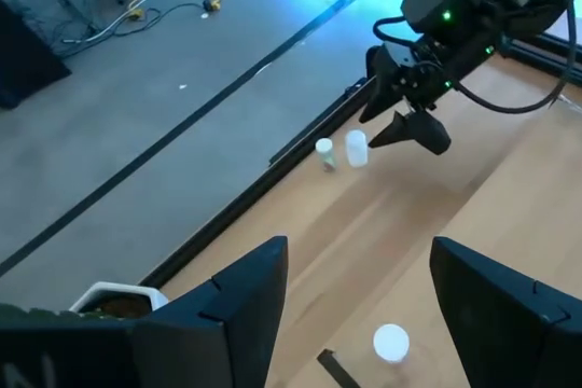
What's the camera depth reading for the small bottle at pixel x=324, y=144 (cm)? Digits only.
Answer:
54.8
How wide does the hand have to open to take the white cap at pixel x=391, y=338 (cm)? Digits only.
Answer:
2.6
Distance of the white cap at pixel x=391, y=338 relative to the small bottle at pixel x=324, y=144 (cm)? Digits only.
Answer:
34.8
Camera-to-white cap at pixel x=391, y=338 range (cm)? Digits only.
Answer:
25.9
